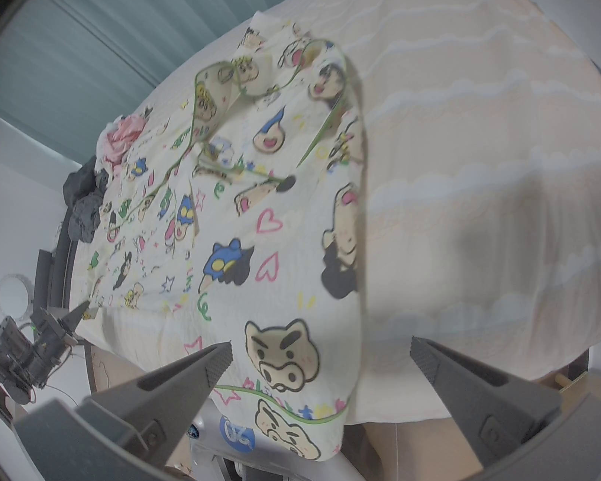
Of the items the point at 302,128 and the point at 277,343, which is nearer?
the point at 277,343

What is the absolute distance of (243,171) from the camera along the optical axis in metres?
0.168

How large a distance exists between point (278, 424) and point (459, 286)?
0.139 m

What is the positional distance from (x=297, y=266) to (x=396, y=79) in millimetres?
171

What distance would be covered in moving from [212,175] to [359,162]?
0.142 meters

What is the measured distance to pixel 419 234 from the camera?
9.7 cm

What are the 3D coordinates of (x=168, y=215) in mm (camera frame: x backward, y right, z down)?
(-213, -164, -32)

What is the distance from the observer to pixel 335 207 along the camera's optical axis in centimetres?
11.2

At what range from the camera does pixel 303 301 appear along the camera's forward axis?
0.340 ft

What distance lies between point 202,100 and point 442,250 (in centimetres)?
28.0

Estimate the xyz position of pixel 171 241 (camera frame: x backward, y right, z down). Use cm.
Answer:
(-19.1, -14.3, 0.0)

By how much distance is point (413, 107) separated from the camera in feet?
0.363

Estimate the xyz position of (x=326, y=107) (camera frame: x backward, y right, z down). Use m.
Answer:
(-0.132, 0.019, -0.103)

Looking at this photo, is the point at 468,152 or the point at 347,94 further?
the point at 347,94

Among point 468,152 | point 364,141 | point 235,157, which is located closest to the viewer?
point 468,152

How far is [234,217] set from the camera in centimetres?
15.4

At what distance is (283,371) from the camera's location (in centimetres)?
9.5

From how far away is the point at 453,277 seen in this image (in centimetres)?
8.5

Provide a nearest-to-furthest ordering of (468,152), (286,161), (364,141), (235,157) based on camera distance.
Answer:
(468,152), (364,141), (286,161), (235,157)

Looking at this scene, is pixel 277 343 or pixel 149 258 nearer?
pixel 277 343

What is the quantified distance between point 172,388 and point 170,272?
0.579 ft

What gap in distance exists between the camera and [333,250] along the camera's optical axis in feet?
0.350

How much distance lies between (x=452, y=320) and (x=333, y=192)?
0.333 feet
